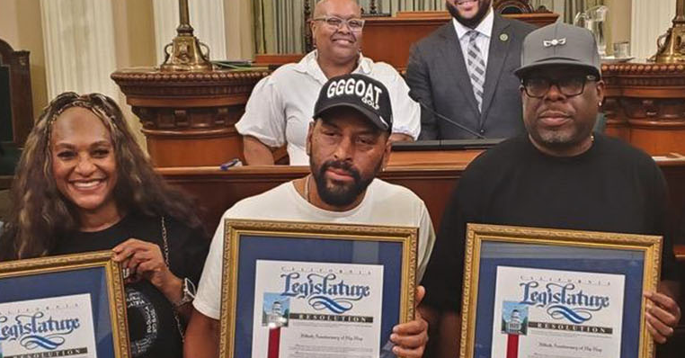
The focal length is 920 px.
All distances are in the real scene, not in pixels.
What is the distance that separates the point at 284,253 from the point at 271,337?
18 centimetres

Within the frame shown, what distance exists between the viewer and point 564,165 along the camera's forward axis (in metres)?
1.92

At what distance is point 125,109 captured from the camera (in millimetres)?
7574

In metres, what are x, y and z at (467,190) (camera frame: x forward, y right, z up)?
(1.97, 0.27, -0.02)

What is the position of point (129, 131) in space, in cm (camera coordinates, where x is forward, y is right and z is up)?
(215, -48, 11)

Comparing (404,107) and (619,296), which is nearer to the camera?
(619,296)

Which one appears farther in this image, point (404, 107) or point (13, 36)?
point (13, 36)

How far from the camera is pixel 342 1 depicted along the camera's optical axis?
3796 mm

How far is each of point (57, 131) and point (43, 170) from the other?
9 centimetres

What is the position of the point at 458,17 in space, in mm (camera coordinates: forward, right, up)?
(3825, 482, 669)

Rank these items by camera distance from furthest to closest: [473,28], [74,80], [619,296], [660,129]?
[74,80] > [660,129] > [473,28] > [619,296]

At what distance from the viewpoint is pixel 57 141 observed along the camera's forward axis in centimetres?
209

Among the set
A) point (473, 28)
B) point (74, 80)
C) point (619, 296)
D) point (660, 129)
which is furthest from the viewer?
point (74, 80)

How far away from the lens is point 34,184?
2.09 meters

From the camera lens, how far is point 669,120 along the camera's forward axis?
4678 millimetres

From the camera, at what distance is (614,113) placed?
4938mm

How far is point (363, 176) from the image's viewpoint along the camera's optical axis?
6.37 ft

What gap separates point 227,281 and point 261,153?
2118mm

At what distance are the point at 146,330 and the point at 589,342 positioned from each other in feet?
3.21

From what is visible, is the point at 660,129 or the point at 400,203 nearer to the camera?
the point at 400,203

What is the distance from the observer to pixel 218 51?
7.94m

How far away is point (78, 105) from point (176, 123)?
9.38ft

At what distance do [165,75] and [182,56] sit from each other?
0.22 meters
